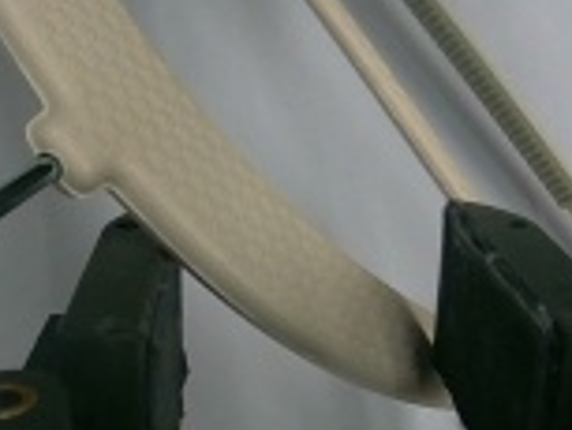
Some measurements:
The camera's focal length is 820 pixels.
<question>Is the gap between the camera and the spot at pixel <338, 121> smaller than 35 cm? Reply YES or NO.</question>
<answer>YES</answer>
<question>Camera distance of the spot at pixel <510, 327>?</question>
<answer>7.7 cm</answer>
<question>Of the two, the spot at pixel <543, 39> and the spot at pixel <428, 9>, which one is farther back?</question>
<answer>The spot at pixel <543, 39></answer>
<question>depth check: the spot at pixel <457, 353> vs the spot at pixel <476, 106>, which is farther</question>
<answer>The spot at pixel <476, 106></answer>
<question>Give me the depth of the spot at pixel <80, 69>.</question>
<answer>7.2 cm</answer>
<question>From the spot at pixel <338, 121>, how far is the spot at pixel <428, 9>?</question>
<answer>4.1 cm</answer>
